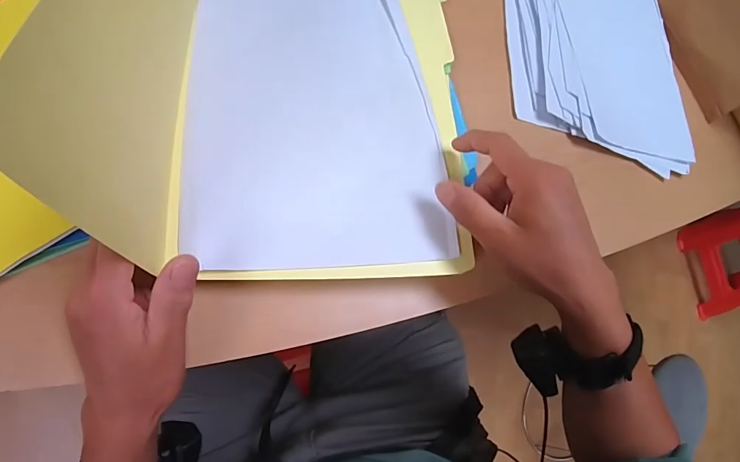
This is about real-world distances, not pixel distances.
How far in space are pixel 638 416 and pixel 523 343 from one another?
0.126 meters

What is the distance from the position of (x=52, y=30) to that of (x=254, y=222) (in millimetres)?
245

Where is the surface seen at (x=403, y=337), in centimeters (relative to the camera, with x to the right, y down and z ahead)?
(4.3, 13.5, 55.9)

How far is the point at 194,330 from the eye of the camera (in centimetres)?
29.9

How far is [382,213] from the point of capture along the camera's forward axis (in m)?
0.332

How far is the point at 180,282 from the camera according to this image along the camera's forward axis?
9.21 inches

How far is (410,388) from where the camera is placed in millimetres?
510

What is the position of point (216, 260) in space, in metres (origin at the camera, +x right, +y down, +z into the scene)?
(-0.105, 0.021, 0.296)

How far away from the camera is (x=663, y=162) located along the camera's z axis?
47.5 cm

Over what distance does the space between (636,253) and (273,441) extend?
5.217 feet

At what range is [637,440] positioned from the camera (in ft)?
0.987

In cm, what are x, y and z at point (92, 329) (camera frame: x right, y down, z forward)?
(-16.1, 6.0, 22.3)

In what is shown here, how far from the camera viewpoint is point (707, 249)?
1506 mm

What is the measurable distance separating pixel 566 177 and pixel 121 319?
0.307 metres

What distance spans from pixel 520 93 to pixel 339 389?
1.302 feet

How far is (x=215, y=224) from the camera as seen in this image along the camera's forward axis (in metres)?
0.303

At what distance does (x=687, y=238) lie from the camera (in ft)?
5.097

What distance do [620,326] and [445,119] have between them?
223 millimetres
